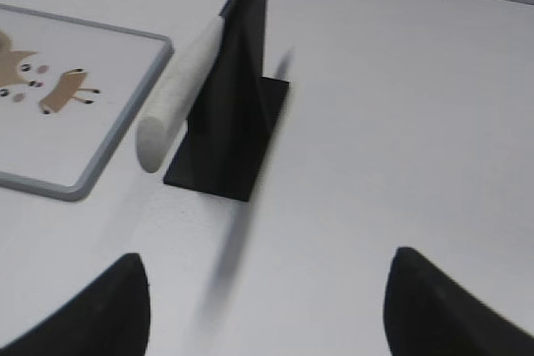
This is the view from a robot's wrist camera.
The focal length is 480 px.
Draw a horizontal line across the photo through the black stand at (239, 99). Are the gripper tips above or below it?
below
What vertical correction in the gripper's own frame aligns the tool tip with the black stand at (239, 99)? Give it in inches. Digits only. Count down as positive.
1.1
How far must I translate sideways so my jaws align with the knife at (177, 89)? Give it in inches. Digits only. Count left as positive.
2.0
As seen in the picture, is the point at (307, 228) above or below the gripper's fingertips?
above
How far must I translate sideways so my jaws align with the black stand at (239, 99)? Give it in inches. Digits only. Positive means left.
0.8
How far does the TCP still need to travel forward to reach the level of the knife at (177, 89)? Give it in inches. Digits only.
7.2
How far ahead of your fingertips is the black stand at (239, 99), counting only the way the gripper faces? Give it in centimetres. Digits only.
31.1
